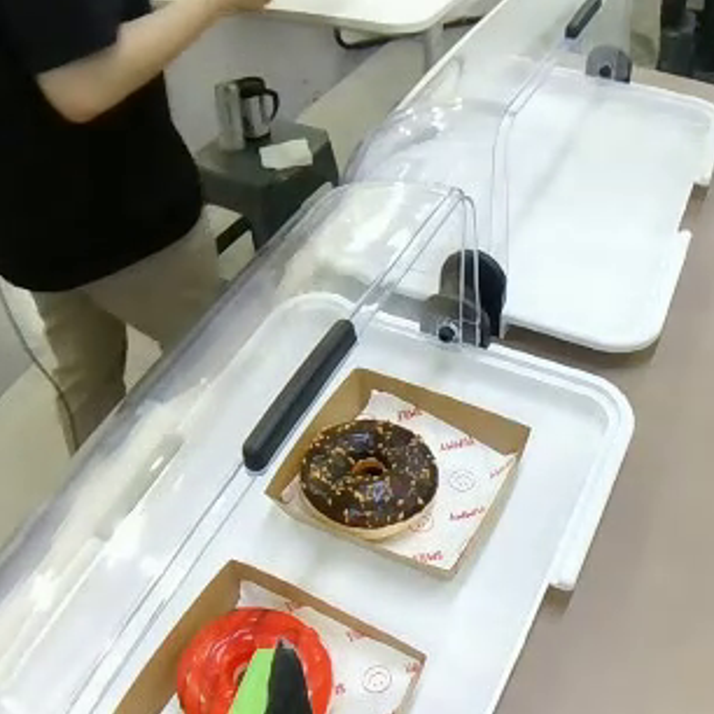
1. After swapping the chocolate sprinkled donut seen at (x=372, y=479) with the red-glazed donut seen at (x=211, y=668), is the red-glazed donut seen at (x=211, y=668) on the right or left side of the chocolate sprinkled donut seen at (x=372, y=479), as seen by the camera?
Right.
2. When pixel columns are numbered from the left, which object has the smaller column index, the red-glazed donut seen at (x=211, y=668) or the chocolate sprinkled donut seen at (x=372, y=479)?
The red-glazed donut.
